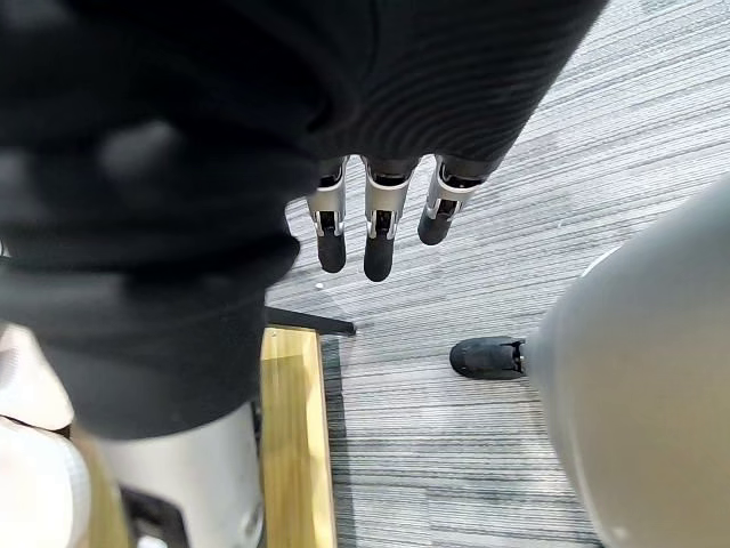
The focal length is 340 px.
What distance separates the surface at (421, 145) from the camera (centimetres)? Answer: About 7 centimetres from the camera.
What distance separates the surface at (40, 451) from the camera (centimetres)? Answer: About 24 centimetres from the camera.
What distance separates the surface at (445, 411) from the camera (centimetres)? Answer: About 56 centimetres from the camera.
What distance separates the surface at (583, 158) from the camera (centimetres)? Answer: About 52 centimetres from the camera.
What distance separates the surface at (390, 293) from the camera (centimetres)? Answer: About 63 centimetres from the camera.
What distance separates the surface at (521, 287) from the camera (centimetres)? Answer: About 53 centimetres from the camera.
